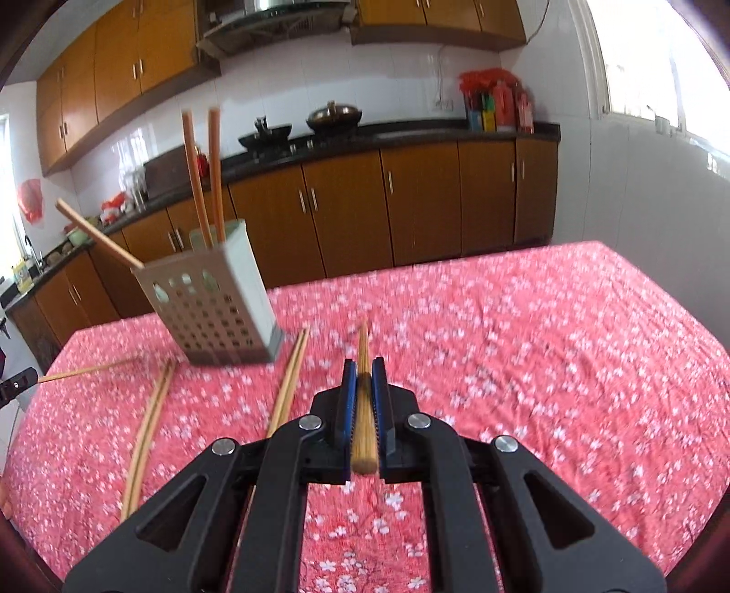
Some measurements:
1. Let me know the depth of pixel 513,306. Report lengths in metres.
0.306 m
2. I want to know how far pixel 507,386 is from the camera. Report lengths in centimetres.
21.5 cm
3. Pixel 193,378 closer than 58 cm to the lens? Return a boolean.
true
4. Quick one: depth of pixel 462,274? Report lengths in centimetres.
37.9 cm
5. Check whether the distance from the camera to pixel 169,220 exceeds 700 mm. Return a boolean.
true
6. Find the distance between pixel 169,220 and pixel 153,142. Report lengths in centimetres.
83.7 cm
